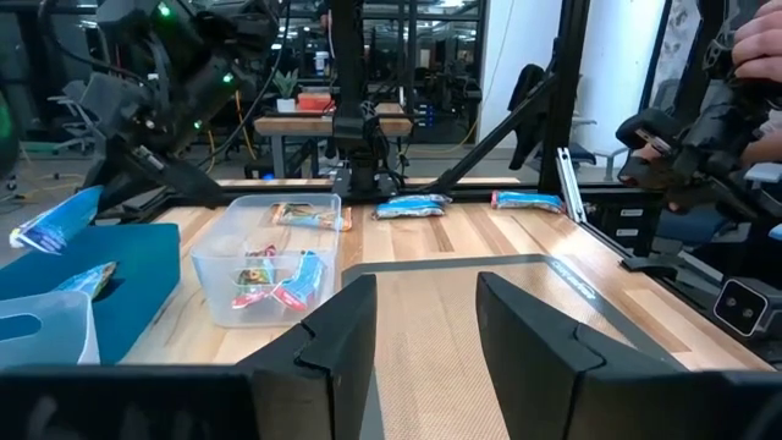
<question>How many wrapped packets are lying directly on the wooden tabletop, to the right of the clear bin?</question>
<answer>Two packets</answer>
<question>up or down in the picture so the gripper points at the bin at pixel x=51, y=339</question>
<answer>Down</answer>
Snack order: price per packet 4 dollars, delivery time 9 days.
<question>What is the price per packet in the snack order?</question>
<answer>4 dollars</answer>
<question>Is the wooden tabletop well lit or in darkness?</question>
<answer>The wooden tabletop is well lit.</answer>
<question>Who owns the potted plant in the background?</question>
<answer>The photo doesn't show who owns the plant, so I can't tell.</answer>
<question>In this wrist-cam shot, is the bin at pixel x=51, y=339 on the left or the right side of the fingers?</question>
<answer>Left</answer>
